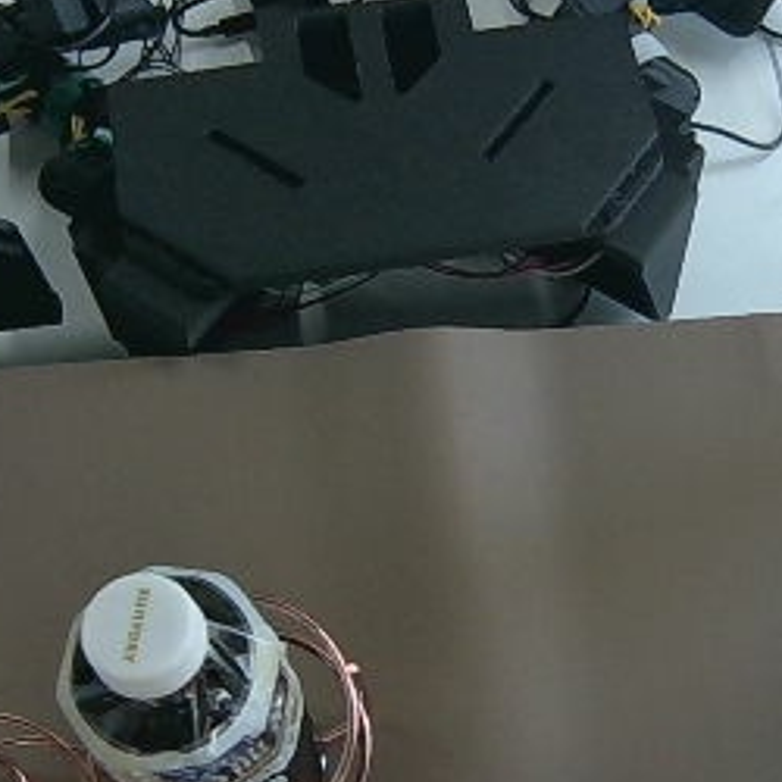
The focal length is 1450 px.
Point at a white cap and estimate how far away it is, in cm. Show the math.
Position in the image: (145, 633)
Edges: (116, 580), (171, 689)
Size in pixels = √((171 − 116)² + (689 − 580)²) = 122 px
Actual size ≈ 3.5 cm
Depth = focal length × actual size / size in pixels = 1450 × 3.5 / 122 = 41.6 cm
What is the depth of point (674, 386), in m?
0.638
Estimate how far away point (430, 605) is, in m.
0.599
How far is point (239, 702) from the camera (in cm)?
41.8
